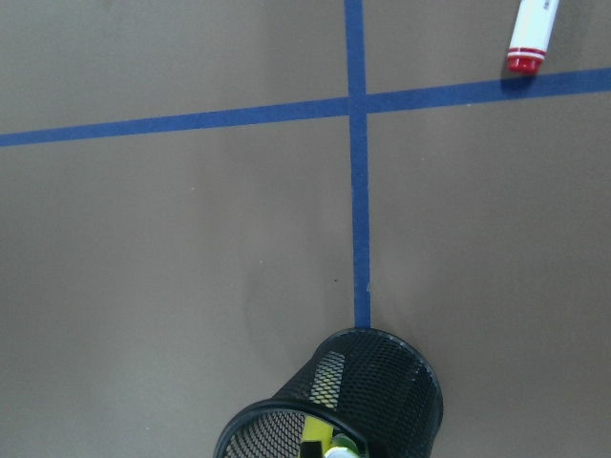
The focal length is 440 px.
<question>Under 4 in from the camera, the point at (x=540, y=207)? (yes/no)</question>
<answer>No</answer>
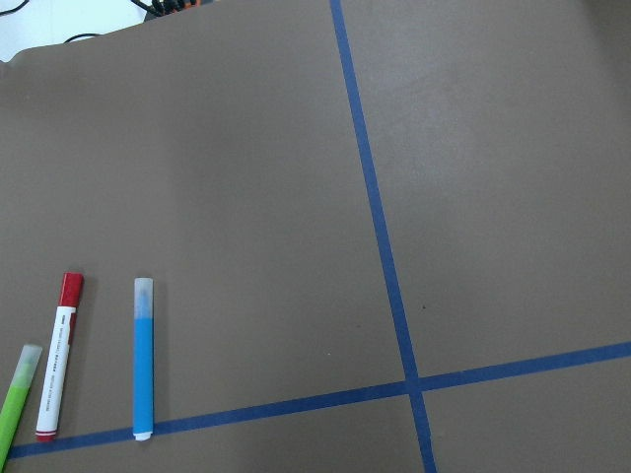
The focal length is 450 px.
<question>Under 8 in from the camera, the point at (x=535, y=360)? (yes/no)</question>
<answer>No</answer>
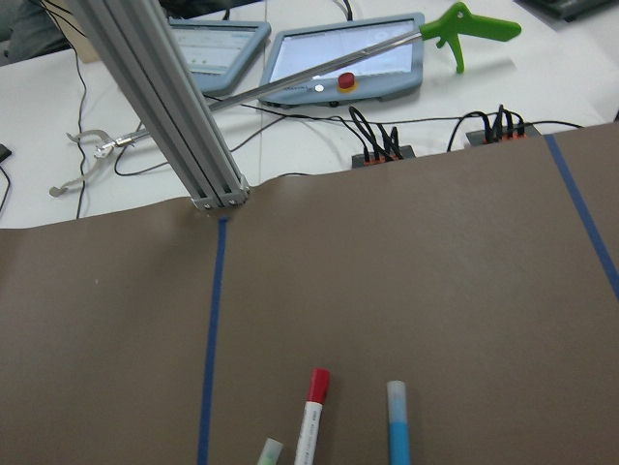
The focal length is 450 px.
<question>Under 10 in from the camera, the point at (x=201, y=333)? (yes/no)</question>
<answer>No</answer>
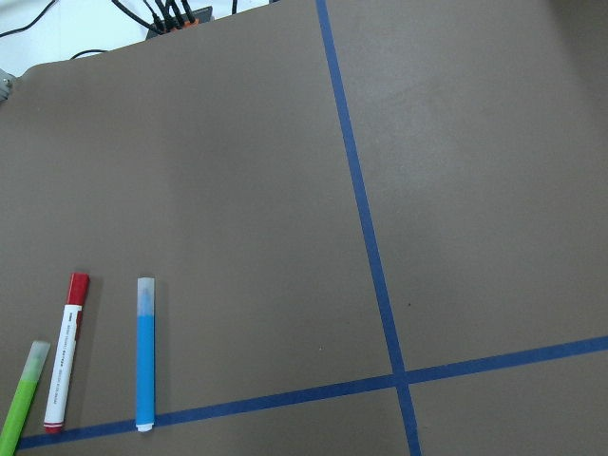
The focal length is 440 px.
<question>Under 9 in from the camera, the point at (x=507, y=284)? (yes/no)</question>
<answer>No</answer>
